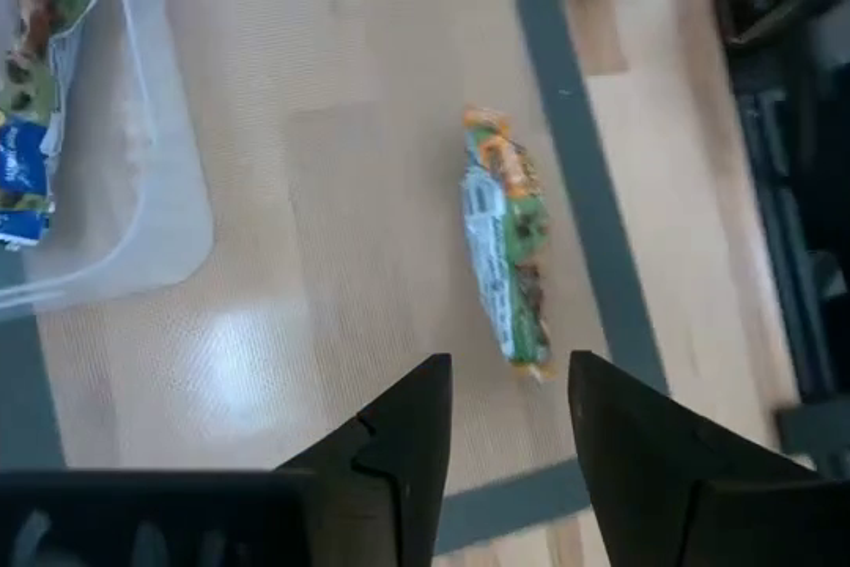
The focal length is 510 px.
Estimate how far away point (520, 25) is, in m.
0.27
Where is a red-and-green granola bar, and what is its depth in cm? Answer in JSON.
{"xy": [509, 259], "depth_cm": 23.3}
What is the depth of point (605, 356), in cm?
26.9
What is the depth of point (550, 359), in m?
0.26
